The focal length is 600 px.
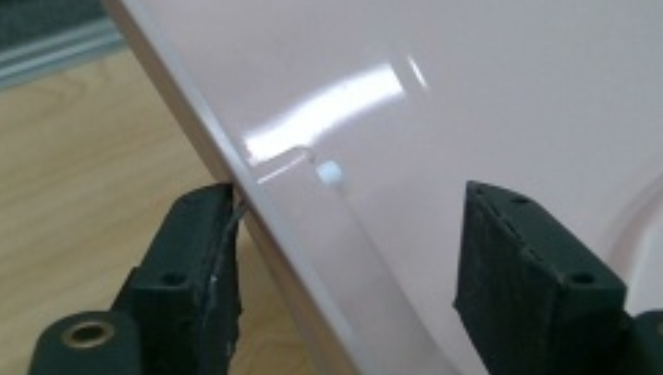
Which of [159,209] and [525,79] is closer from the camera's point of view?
[525,79]

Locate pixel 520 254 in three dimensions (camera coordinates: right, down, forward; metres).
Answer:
(0.025, 0.009, 0.082)

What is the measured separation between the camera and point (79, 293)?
22.8cm

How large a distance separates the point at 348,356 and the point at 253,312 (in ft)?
0.477

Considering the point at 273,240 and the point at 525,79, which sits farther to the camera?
the point at 525,79

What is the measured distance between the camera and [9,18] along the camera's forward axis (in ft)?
3.782

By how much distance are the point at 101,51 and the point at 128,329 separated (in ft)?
3.900

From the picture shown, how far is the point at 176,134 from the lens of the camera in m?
0.284

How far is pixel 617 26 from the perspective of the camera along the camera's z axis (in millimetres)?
205

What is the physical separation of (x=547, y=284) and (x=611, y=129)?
13.2cm

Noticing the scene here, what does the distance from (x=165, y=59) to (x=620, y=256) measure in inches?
5.24

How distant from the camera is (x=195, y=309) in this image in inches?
2.77

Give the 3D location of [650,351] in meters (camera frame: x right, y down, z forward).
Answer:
(0.034, 0.017, 0.065)

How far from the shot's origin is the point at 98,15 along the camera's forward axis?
1.198 meters

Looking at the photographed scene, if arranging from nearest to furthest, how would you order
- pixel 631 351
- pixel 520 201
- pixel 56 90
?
pixel 631 351, pixel 520 201, pixel 56 90

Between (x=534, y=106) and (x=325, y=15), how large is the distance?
2.70 inches

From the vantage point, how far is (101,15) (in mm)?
1199

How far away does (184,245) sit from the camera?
3.16 inches

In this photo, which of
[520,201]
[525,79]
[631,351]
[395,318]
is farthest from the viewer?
[525,79]

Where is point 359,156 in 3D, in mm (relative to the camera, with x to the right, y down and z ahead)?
(7, -8, 166)

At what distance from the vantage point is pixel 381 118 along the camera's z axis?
173 millimetres

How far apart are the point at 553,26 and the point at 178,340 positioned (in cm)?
17.2

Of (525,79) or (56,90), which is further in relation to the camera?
(56,90)
